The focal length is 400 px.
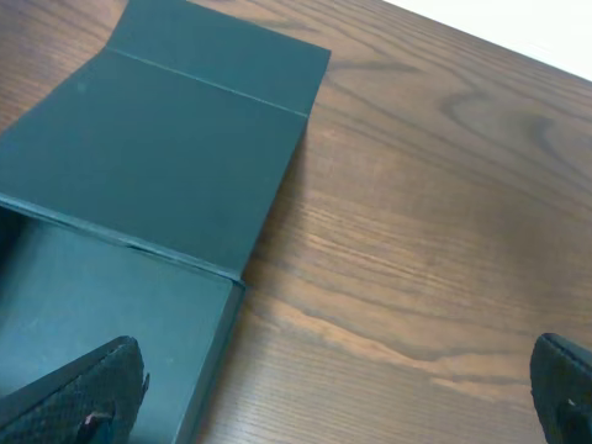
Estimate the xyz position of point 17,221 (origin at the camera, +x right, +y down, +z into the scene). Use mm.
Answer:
(-224, -1, 343)

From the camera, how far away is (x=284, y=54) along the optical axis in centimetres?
39.5

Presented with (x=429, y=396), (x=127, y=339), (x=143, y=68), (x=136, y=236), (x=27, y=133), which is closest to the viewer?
(x=127, y=339)

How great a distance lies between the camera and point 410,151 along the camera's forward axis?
1.253ft

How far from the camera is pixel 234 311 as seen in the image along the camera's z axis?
13.44 inches

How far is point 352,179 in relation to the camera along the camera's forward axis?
1.227 feet

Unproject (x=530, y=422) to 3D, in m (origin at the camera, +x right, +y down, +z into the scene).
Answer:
(0.207, 0.177, 0.335)

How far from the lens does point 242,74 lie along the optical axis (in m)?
0.388

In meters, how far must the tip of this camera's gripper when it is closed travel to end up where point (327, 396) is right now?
0.265

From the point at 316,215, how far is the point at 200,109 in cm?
13.9

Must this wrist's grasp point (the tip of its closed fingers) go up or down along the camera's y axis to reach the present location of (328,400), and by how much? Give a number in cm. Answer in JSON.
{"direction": "down", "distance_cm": 11.5}

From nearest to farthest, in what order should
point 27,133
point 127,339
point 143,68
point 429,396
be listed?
point 127,339 → point 27,133 → point 429,396 → point 143,68

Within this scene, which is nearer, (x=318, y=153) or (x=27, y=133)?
(x=27, y=133)

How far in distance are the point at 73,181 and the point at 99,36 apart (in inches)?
7.06

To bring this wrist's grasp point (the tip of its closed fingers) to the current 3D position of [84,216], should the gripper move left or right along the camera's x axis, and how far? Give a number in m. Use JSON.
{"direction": "left", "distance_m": 0.149}

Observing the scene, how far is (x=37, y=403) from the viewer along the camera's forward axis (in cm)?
7.2

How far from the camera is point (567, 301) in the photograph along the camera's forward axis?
0.358 metres

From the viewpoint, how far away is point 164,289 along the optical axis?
0.347 m

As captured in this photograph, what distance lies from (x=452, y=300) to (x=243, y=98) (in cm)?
26.9

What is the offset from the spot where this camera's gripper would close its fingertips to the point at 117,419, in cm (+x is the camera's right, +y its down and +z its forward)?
(-4.8, 1.0, -0.1)

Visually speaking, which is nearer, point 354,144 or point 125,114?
point 125,114

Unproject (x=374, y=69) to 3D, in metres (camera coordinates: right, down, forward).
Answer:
(0.080, -0.154, 0.398)

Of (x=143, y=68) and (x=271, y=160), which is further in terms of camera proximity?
(x=143, y=68)

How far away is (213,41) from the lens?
0.395 metres

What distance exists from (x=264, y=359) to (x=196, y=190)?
15.0 centimetres

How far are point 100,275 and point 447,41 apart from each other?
1.326ft

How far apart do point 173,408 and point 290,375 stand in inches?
3.78
